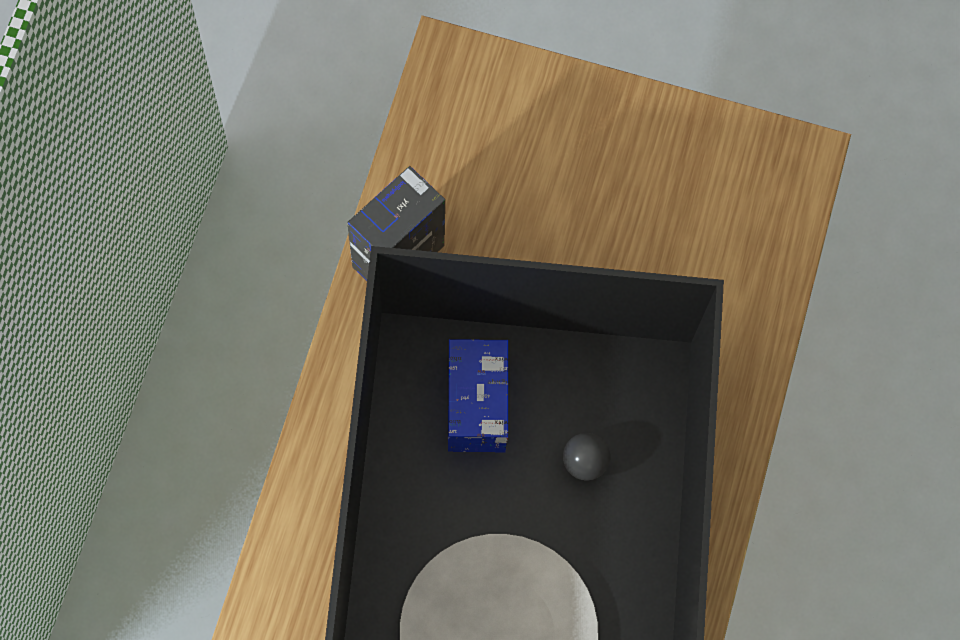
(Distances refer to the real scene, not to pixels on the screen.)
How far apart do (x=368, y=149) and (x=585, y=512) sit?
1074 millimetres

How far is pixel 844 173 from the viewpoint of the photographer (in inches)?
124.53

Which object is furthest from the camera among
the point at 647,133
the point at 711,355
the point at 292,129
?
the point at 292,129

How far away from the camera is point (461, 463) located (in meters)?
2.279

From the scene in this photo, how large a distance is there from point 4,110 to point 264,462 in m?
1.071

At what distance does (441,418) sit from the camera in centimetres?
229.6

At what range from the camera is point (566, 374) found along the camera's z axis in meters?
2.317

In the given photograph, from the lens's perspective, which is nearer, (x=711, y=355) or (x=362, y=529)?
(x=711, y=355)

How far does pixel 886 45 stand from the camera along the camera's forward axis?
3238 mm

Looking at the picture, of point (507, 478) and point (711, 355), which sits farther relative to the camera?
point (507, 478)

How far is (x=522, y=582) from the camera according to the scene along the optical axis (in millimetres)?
2232

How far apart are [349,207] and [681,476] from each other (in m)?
1.028

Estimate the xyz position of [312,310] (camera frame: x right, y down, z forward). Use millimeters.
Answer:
(-272, -15, 3064)

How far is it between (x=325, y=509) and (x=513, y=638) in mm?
272

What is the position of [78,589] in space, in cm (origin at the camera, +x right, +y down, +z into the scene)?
(-62.0, 41.6, 291.6)

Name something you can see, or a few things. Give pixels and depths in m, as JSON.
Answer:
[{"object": "ball", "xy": [586, 456], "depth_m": 2.228}]

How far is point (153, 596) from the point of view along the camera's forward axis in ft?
9.565

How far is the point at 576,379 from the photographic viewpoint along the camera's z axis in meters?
2.315
